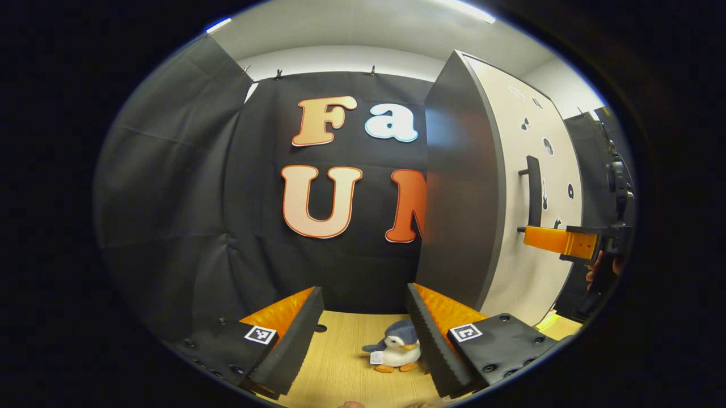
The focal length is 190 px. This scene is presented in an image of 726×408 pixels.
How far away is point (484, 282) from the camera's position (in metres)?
0.207

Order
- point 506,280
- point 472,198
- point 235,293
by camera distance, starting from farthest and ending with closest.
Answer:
point 235,293, point 472,198, point 506,280

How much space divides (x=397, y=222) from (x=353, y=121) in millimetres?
530

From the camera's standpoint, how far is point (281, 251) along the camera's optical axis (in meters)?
0.687

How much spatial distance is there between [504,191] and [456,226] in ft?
0.496

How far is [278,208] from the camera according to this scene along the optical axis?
0.714 m

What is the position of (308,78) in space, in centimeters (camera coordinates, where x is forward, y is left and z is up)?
(74.1, 29.9, 81.7)

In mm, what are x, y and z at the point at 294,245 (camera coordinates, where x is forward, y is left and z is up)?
(680, 269, -175)

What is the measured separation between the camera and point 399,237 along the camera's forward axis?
653mm

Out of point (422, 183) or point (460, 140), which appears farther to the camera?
point (422, 183)

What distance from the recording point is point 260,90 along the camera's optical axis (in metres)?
0.718

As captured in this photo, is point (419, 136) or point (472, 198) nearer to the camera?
point (472, 198)

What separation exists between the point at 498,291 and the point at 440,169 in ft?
1.200

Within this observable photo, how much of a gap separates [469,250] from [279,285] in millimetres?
779

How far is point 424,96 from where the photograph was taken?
2.435 feet

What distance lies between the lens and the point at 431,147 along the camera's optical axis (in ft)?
1.683

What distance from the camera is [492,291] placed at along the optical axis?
0.204 meters

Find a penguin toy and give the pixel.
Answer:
(394, 352)
